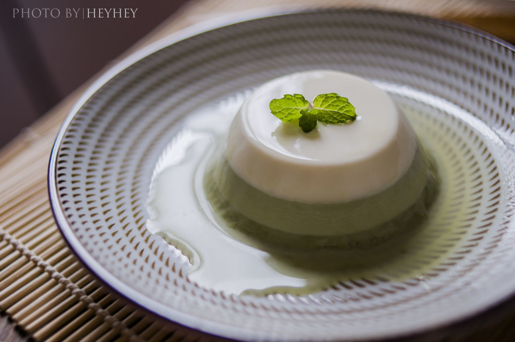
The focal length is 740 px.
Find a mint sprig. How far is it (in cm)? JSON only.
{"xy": [315, 111], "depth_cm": 26.2}
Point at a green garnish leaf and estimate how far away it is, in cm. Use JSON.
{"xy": [333, 108], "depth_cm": 26.4}
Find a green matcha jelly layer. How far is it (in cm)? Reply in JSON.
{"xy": [317, 216], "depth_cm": 25.5}
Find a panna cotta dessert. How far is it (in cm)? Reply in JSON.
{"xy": [322, 165], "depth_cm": 25.1}
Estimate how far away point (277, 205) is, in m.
0.258
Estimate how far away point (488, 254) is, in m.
0.236
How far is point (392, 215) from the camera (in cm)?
26.0
